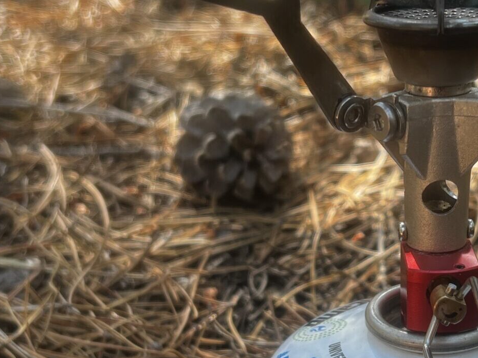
the pine cone at (232, 148) how wide
A) 16 millimeters
B) 24 millimeters
C) 53 millimeters
D) 35 millimeters
Answer:
C) 53 millimeters
Depth of the pine cone at (232, 148) from the viewer?
A) 1034 millimeters
B) 620 millimeters
C) 1725 millimeters
D) 2879 millimeters
Answer:
B) 620 millimeters
